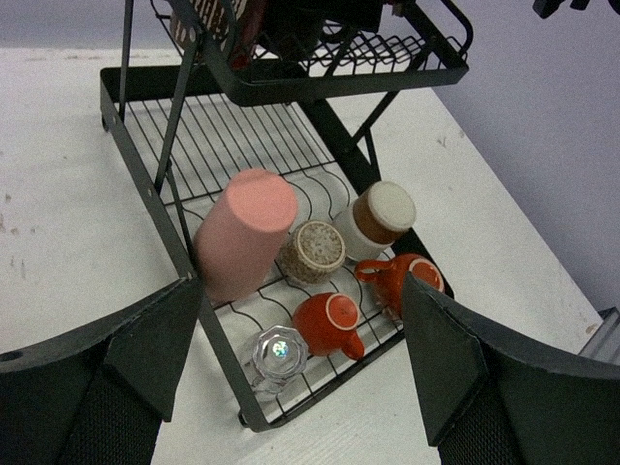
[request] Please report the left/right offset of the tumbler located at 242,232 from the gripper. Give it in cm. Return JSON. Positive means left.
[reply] {"left_cm": 4.8}
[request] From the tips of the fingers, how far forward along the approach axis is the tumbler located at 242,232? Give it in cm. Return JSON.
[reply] {"estimate_cm": 11.8}
